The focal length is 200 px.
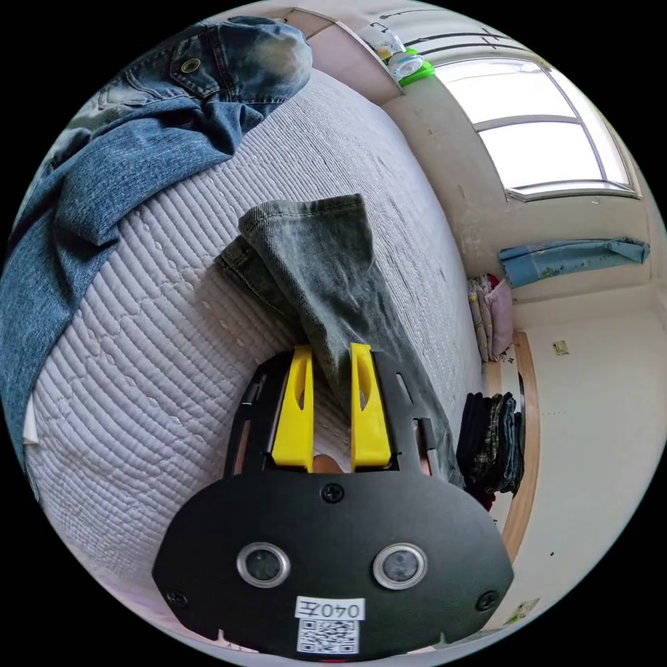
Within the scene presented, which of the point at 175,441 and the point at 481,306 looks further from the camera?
the point at 481,306

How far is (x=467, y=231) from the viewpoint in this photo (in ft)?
5.39

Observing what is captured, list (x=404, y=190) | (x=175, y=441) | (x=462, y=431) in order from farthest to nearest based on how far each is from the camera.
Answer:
(x=462, y=431)
(x=404, y=190)
(x=175, y=441)

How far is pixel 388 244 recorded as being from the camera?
1.352 feet

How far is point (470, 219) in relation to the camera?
5.027 feet

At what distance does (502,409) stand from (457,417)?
0.47 meters

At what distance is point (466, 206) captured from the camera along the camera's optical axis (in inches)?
56.60

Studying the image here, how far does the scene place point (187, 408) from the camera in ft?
0.38

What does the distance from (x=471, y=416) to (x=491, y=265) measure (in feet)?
6.26

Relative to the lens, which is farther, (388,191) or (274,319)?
(388,191)

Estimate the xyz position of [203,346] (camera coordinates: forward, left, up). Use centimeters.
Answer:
(13.2, 10.4, -0.6)

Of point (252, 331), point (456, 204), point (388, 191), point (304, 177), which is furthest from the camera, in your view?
point (456, 204)

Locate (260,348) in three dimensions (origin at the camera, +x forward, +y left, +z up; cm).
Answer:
(17.0, 6.9, -0.8)

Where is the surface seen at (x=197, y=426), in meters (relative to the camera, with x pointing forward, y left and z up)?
(0.118, 0.107, -0.066)

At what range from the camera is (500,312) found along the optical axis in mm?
1774

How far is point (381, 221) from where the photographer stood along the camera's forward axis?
406 millimetres

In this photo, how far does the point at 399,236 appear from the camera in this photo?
1.553 ft

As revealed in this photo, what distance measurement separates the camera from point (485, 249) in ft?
5.63

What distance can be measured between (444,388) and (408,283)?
0.43 meters

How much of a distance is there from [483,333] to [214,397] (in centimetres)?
242.5

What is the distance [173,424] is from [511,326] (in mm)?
2922

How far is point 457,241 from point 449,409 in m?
1.95

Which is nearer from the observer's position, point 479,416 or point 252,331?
point 252,331
